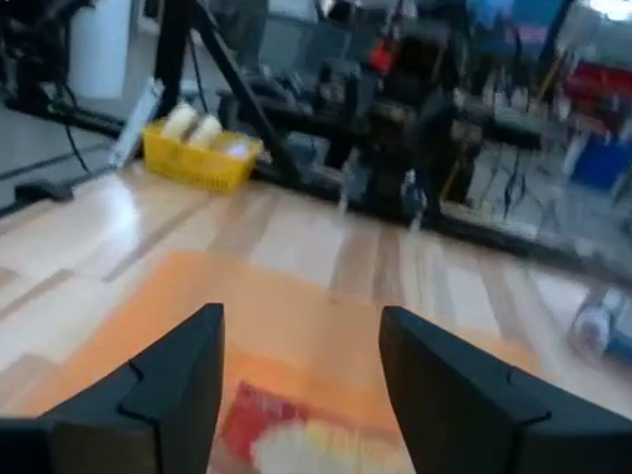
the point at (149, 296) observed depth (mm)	385
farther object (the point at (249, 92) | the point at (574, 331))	point at (249, 92)
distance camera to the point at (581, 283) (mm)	697
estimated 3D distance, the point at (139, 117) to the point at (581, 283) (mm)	668
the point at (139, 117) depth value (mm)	673
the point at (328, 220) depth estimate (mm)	660
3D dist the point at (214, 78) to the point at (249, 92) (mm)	97
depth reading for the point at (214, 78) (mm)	745
